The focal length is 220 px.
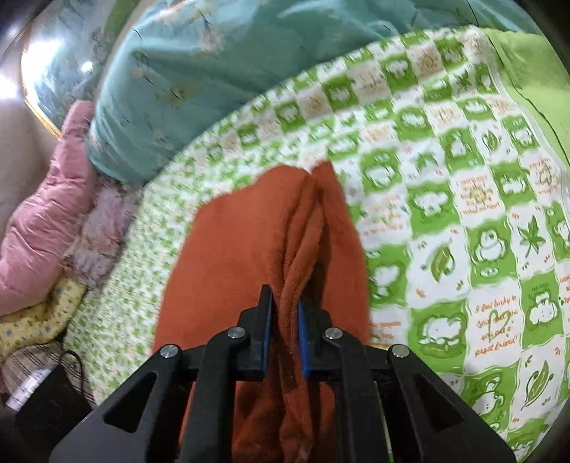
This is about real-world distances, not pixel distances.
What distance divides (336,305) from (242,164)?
0.258m

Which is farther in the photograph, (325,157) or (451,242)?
(325,157)

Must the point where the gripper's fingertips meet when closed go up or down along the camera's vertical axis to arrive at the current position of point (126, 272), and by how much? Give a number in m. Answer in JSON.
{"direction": "down", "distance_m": 0.058}

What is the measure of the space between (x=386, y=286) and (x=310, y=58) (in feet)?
0.945

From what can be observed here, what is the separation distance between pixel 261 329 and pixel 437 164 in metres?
0.169

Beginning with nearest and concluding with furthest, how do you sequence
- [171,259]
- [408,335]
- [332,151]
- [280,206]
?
[408,335] → [280,206] → [332,151] → [171,259]

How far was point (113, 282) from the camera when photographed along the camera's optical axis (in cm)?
49.3

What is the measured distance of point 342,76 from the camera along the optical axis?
198 millimetres

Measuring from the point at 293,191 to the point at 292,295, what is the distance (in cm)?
7.3

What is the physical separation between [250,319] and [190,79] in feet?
1.229

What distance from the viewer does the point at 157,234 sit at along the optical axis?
1.354 ft

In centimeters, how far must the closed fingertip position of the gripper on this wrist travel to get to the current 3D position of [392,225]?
8.8

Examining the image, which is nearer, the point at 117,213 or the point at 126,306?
the point at 126,306

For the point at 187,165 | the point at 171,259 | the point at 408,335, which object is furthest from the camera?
the point at 187,165

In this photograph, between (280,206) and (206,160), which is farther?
(206,160)

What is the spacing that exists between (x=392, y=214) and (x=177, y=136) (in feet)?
1.431

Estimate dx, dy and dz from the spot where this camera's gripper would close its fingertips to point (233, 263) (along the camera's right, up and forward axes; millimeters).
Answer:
(-38, 17, 29)

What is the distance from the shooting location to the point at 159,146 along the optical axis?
0.425m

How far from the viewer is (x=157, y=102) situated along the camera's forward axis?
31.4 centimetres

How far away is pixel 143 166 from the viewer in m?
0.503

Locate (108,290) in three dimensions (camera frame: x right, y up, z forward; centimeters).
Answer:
(-52.0, -16.2, 48.9)

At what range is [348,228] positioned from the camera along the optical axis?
14.2 cm

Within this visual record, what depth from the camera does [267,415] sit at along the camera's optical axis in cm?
8.4

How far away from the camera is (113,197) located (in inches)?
22.57

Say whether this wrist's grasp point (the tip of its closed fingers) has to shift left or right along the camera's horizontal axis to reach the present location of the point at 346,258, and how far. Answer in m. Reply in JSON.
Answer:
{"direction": "right", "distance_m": 0.038}

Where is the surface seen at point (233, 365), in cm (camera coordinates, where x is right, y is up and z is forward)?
(-1.7, -4.4, 6.5)

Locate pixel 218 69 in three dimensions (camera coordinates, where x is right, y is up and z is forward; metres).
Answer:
(-0.099, 0.254, 0.254)
